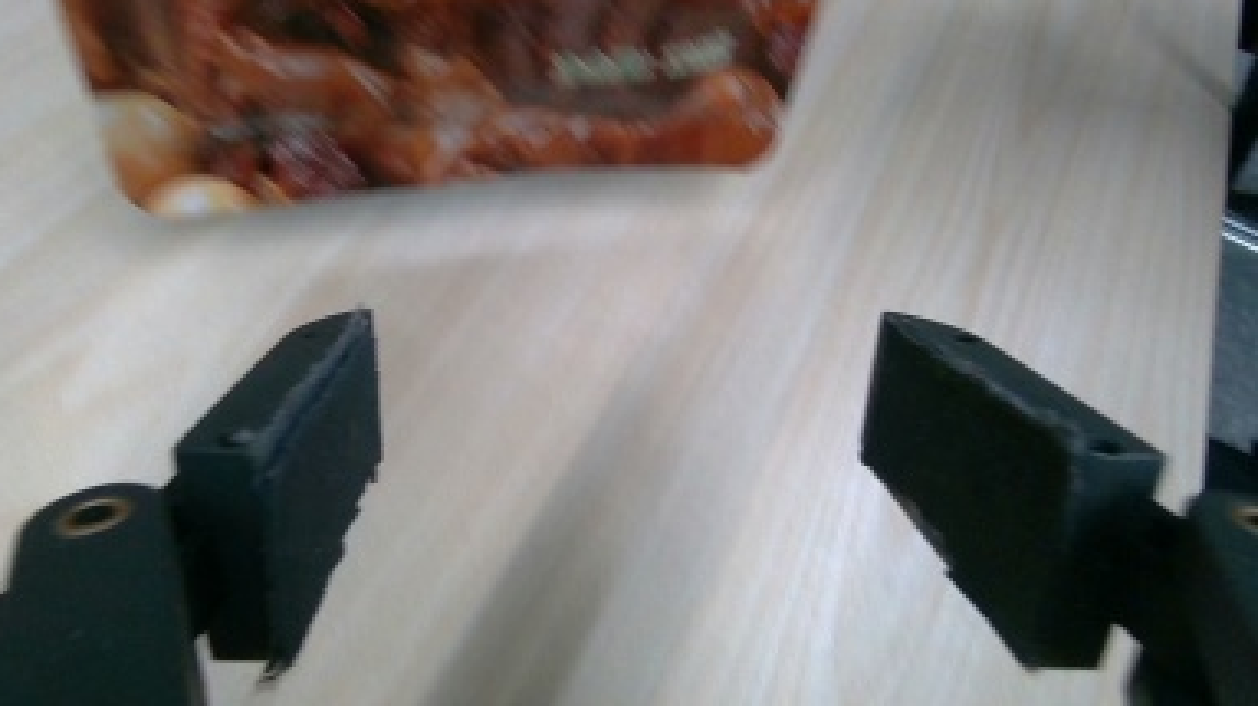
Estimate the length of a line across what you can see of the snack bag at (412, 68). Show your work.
True span ~ 16.2 cm
Endpoints: (80, 68), (793, 68)
Span in pixels = 793 - 80 = 713 px
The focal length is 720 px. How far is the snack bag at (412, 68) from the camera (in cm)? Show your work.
Distance from the camera = focal length * true span / span in pixels = 720 * 16.2 / 713 = 16.4 cm
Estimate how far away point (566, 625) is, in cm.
15.1
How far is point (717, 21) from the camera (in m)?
0.167
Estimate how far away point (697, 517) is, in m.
0.165
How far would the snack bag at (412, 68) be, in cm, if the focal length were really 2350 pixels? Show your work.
Distance from the camera = focal length * true span / span in pixels = 2350 * 16.2 / 713 = 53.4 cm
